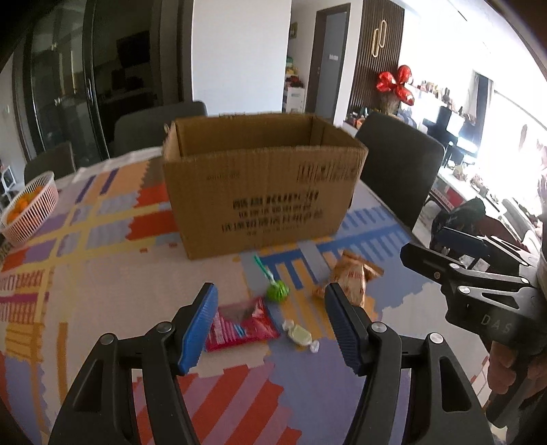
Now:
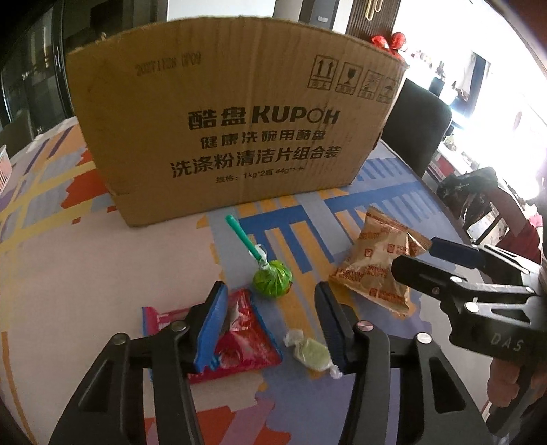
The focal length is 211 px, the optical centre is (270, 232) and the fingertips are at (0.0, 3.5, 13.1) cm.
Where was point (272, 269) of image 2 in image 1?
[277, 285]
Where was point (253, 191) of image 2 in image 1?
[268, 239]
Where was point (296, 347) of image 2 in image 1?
[289, 330]
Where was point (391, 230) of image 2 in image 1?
[353, 263]
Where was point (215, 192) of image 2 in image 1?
[245, 241]
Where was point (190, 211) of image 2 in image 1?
[230, 251]
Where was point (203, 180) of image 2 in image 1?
[239, 234]
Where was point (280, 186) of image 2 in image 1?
[286, 236]
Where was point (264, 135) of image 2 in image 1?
[273, 209]
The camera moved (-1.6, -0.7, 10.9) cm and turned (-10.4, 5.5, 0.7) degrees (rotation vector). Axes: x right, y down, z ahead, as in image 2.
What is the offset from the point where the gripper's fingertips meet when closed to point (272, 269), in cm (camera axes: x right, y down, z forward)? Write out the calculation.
Same point in image 1: (277, 285)
Lens distortion: small
Without the rotation = (277, 285) rotated by (10.4, -5.5, -0.7) degrees = (257, 246)
Disparity in y = 246 − 269 = -23 px
Pixels from centre = 246 − 232 = 14 px
Depth = (focal length × move down − pixels from centre × move ahead) ÷ disparity = (211 × (-0.7) − 14 × 10.9) ÷ (-23) = (-147.7 − 152.6) ÷ (-23) = -300.3 ÷ (-23) = 13.1 cm
Right of the camera = (x − centre x) × depth ÷ focal length = (272 − 270) × 13.1 ÷ 211 = 0.1 cm
Down from the camera = (y − centre y) × depth ÷ focal length = (269 − 232) × 13.1 ÷ 211 = 2.3 cm
Offset = (right, down, depth) − fingertips = (0.1, 2.3, 13.1) − (0.0, 3.5, 13.1) = (0.1, -1.2, 0.0) cm
Between the fingers? maybe
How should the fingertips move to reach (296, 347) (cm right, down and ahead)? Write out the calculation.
Same point in image 1: (289, 330)
Lens distortion: significant, but it mostly cancels in the depth
Without the rotation = (289, 330) rotated by (10.4, -5.5, -0.7) degrees = (269, 286)
Disparity in y = 286 − 347 = -61 px
Pixels from centre = 286 − 232 = 54 px
Depth = (focal length × move down − pixels from centre × move ahead) ÷ disparity = (211 × (-0.7) − 54 × 10.9) ÷ (-61) = (-147.7 − 588.6) ÷ (-61) = -736.3 ÷ (-61) = 12.1 cm
Right of the camera ≈ 1.7 cm
Down from the camera ≈ 7.4 cm
Offset = (right, down, depth) − fingertips = (1.7, 7.4, 12.1) − (0.0, 3.5, 13.1) = (1.7, 3.9, -1.0) cm
Between the fingers? no
